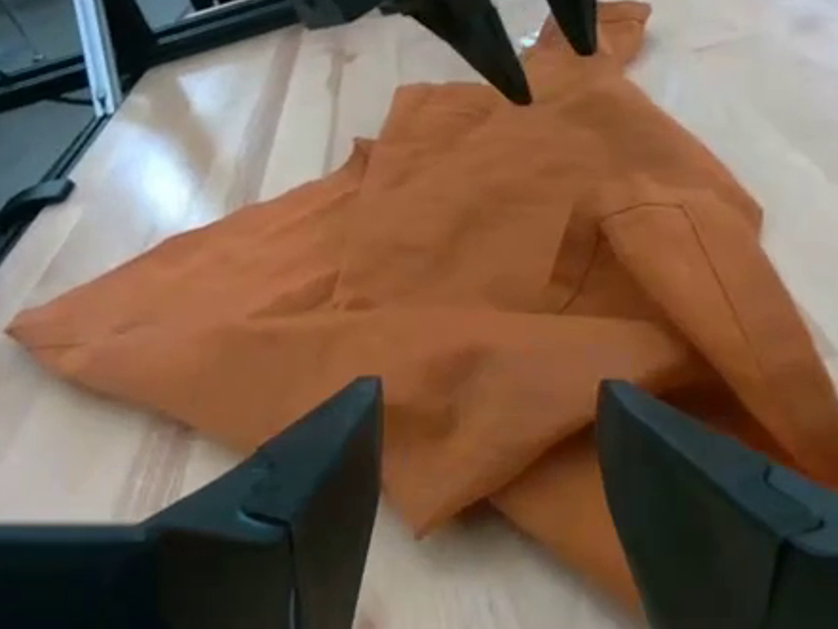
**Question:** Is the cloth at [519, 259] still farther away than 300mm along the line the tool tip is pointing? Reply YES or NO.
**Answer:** NO.

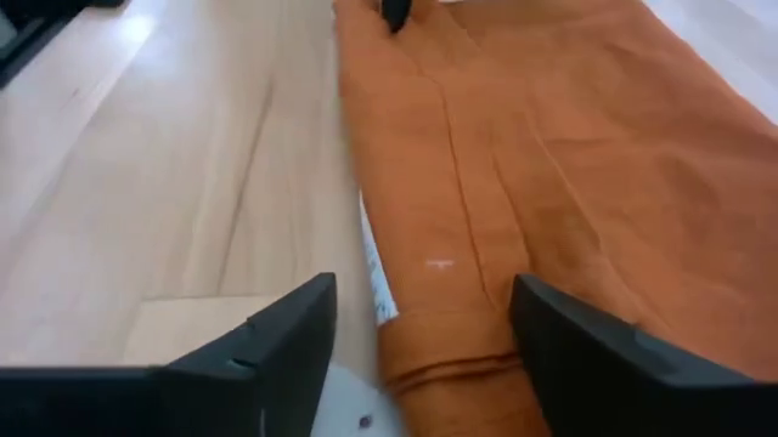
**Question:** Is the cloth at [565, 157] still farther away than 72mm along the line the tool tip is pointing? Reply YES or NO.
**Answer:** NO.

